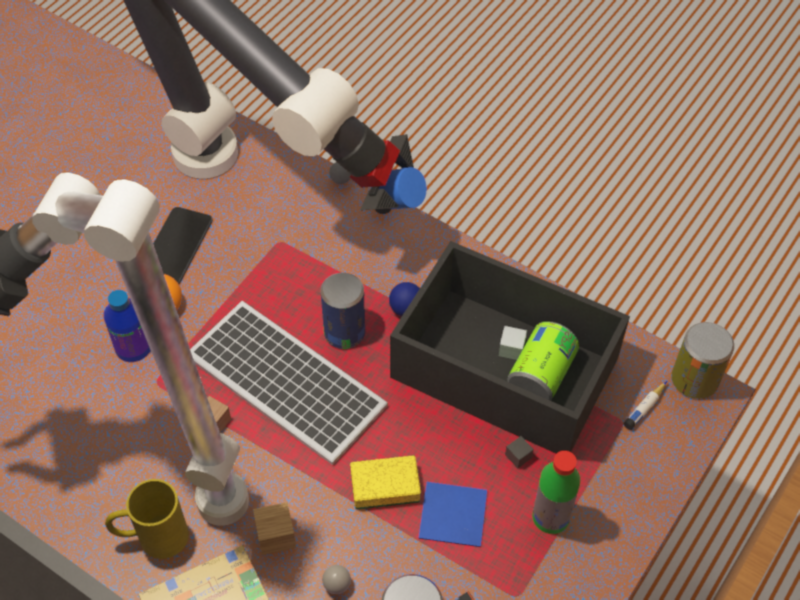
the bottle seen at (556, 494) depth value: 1.65 metres
pixel (379, 153) distance to camera: 1.80 metres
the cylinder seen at (406, 187) distance to camera: 1.86 metres
depth to the ball seen at (402, 297): 1.92 metres
range the bottle seen at (556, 494) to the cylinder seen at (406, 187): 0.52 metres
straight-line distance the ball seen at (402, 297) to the block seen at (274, 528): 0.43 metres
lens-to-block seen at (274, 528) distance: 1.70 metres
